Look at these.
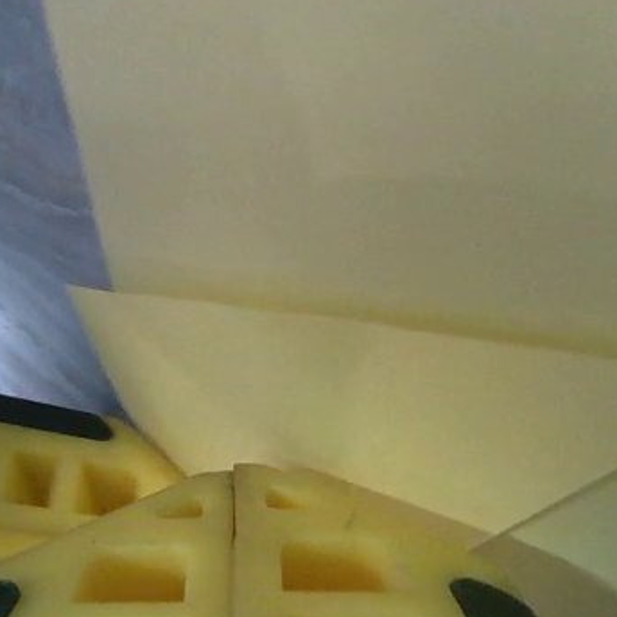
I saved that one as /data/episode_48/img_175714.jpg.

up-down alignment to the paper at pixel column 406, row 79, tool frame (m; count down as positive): -0.056
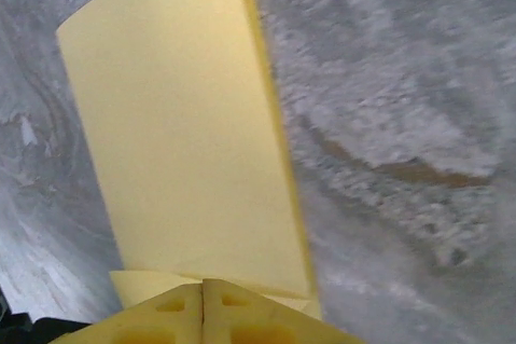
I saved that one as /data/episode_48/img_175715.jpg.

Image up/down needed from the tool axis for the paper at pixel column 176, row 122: up
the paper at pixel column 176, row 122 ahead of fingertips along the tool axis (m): 0.058
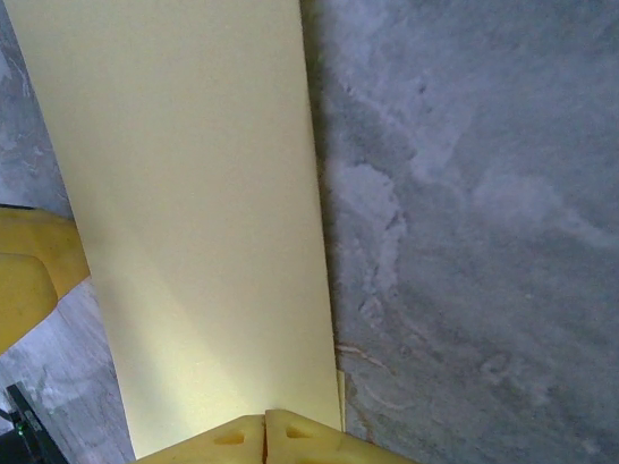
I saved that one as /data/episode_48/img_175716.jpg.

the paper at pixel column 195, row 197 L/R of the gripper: left
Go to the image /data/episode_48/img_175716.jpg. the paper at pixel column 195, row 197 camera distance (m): 0.087
